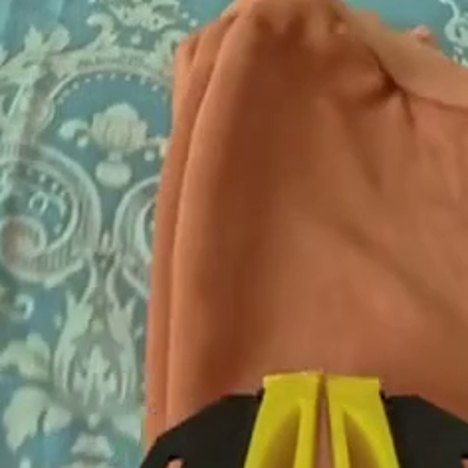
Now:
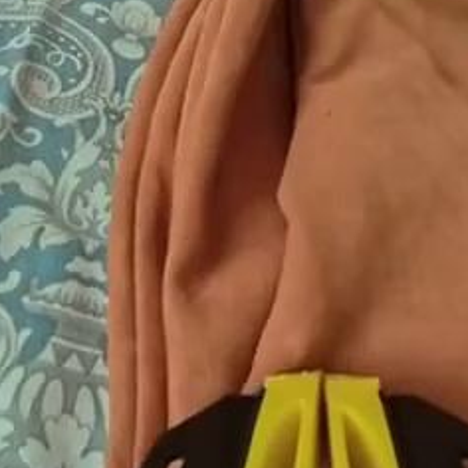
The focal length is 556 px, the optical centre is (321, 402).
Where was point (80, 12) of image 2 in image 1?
[59, 138]
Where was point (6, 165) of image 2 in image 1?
[3, 346]
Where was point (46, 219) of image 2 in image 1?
[48, 399]
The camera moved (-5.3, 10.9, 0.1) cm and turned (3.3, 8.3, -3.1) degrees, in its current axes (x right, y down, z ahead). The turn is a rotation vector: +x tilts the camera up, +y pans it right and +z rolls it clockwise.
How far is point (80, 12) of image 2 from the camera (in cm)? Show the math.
Match in image 1: (59, 138)
Lens distortion: too large to triangulate
Depth by eye: about 34.2 cm
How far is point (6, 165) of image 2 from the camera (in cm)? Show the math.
Match in image 1: (3, 346)
Lens distortion: too large to triangulate
Depth by eye: about 27.6 cm
